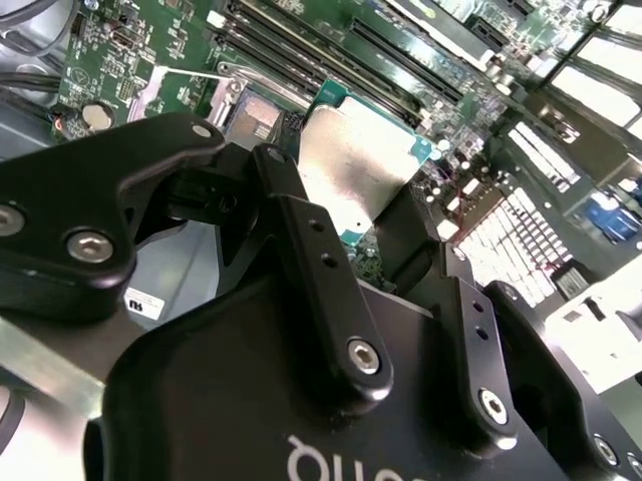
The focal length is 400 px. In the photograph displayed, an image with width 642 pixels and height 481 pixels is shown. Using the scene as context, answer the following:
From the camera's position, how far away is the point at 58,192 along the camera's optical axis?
68 mm

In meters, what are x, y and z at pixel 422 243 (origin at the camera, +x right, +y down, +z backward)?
(0.035, 0.001, -0.135)

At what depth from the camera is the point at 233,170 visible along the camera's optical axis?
0.360 ft

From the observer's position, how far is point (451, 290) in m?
0.106

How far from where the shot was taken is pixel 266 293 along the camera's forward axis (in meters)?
0.080

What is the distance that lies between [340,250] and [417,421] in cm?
3.8

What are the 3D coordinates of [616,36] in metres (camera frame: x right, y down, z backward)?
(0.176, -0.120, -0.232)

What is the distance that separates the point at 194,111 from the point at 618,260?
0.895 ft

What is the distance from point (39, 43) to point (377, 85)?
24.1 centimetres

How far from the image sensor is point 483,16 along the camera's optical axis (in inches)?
9.65

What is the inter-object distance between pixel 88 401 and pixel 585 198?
0.224 m

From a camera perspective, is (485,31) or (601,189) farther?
(485,31)

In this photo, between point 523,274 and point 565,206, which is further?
point 523,274

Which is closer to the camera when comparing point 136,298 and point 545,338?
point 545,338

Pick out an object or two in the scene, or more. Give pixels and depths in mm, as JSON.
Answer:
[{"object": "cpu", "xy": [356, 164], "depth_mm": 148}]

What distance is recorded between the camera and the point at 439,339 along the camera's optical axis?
0.094m

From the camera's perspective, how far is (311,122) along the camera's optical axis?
0.454 feet

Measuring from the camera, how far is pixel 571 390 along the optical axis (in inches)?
3.78
